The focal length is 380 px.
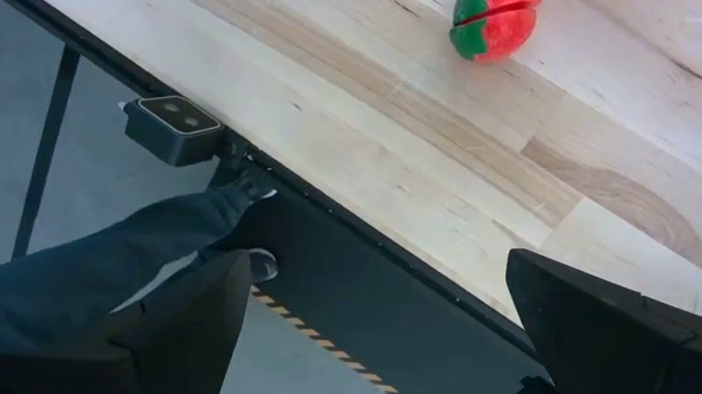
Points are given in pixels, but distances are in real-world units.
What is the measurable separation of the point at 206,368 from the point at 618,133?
0.247m

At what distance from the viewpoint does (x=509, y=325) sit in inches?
10.52

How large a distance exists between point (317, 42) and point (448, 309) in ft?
0.682

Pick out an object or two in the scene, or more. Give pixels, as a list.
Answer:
- leg (107,284)

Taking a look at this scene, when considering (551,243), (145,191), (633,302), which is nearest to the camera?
(633,302)

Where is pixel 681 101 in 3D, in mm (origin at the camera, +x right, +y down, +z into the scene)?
(184, -53, 211)

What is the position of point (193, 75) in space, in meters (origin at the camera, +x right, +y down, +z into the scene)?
(-0.119, -0.092, 0.290)

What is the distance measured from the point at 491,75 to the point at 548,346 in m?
0.186

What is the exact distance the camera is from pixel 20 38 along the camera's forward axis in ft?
1.184

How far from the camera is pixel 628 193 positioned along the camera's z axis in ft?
0.750

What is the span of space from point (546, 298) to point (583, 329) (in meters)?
0.012

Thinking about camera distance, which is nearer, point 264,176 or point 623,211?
point 623,211

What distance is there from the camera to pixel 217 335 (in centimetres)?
8.3

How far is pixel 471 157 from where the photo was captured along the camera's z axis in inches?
9.80

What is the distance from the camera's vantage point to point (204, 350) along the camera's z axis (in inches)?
3.04

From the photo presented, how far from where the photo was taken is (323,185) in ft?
0.923

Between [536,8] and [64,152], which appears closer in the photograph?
[536,8]

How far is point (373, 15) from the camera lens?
0.806 ft
